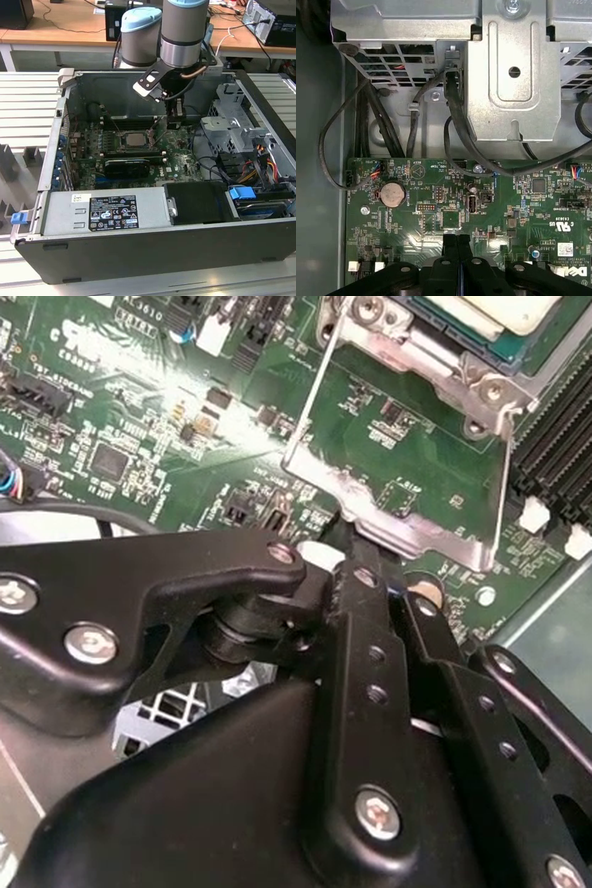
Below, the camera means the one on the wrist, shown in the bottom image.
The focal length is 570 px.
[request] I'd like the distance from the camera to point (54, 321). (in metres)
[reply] approx. 0.168 metres
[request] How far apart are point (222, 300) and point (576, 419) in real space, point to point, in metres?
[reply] approx. 0.116 metres
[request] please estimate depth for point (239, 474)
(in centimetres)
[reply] approx. 19.4 centimetres
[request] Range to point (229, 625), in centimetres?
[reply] approx. 11.1 centimetres
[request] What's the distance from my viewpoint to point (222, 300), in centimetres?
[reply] approx. 15.2 centimetres
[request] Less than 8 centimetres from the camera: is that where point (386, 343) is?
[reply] nope
